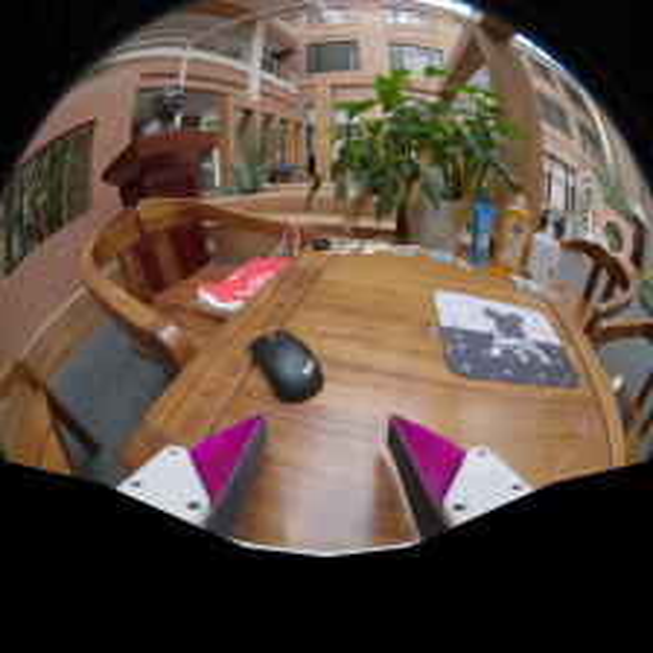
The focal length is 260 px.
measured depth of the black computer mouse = 25 cm
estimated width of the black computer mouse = 5 cm
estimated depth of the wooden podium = 99 cm
